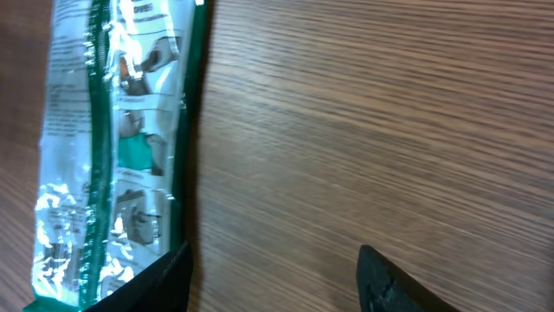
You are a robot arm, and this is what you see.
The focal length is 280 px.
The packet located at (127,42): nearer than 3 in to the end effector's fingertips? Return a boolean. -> false
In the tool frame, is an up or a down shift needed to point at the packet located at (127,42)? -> up
